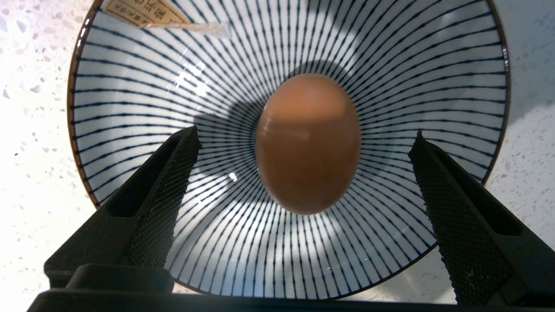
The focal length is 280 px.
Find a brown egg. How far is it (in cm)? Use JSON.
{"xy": [309, 129], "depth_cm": 10.1}
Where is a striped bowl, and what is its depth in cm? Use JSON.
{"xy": [411, 53], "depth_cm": 12.5}
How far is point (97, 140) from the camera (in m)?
0.12
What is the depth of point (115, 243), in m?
0.07
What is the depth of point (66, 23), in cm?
12.2
